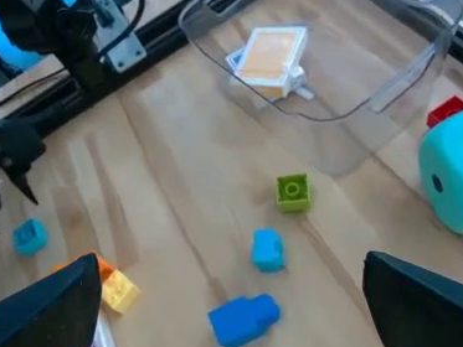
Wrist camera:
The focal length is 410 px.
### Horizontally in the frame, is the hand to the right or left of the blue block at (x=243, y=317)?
Left.

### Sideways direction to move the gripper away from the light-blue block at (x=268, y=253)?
Left.

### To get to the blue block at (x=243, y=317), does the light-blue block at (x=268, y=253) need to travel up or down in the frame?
Down.

